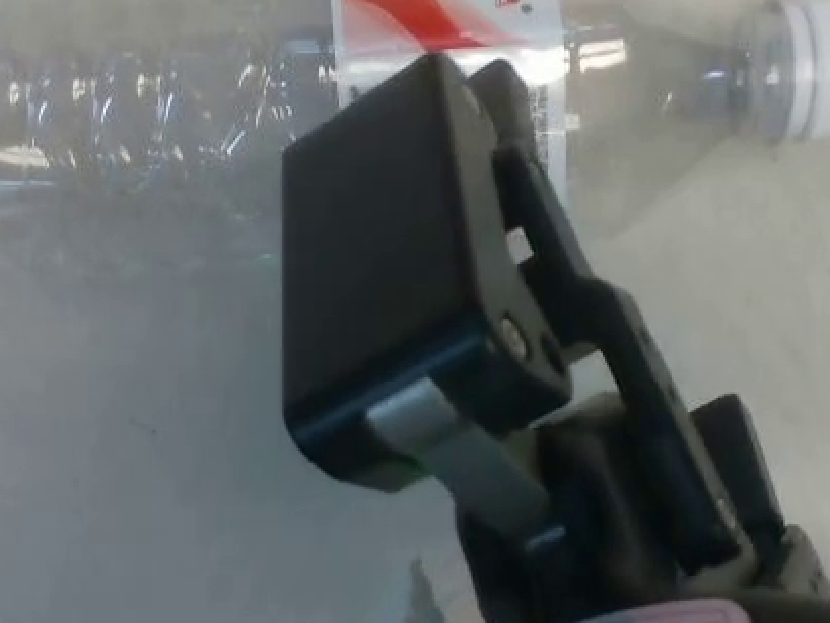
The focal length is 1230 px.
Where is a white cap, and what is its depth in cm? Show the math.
Position in the image: (806, 49)
Opposite edges: (801, 0), (815, 137)
Size in pixels = sqrt((815 - 801)^2 + (137 - 0)^2) = 138 px
Actual size: about 3.1 cm
Depth = focal length * actual size / size in pixels = 1230 * 3.1 / 138 = 27.6 cm
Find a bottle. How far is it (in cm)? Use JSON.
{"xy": [104, 124], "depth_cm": 26.7}
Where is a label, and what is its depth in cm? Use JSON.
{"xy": [481, 7], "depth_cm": 26.2}
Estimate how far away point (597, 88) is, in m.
0.268
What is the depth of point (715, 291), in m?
0.368
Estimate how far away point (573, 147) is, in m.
0.271
